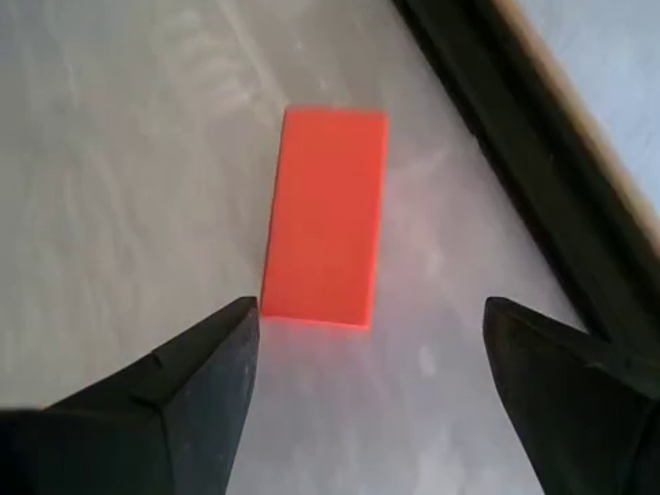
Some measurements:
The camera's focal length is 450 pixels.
Q: Work out how far the red-orange block at (325, 217) is from the camera's viewpoint. A rough figure will do.
A: 5 inches
Q: How far off is the dark rail at (531, 164) from whoever took this picture? A rough figure will do.
A: 5 inches
Q: What's the length of the vector from the red-orange block at (325, 217) to the dark rail at (531, 164)? A rough figure will do.
A: 2 inches
Q: Is the point at (173, 226) in front of the point at (655, 369), as seen from the camera?
A: no
Q: Can you measure the point at (227, 160) to the point at (640, 238)? A rough figure will do.
A: 5 inches
Q: How far away from the viewer does the point at (569, 102) sit? A rough figure will do.
A: 5 inches
Q: Say the depth of the point at (462, 360). A rough figure will do.
A: 5 inches
Q: Find which of the point at (227, 160) and the point at (640, 238) lies farther from the camera.
A: the point at (227, 160)
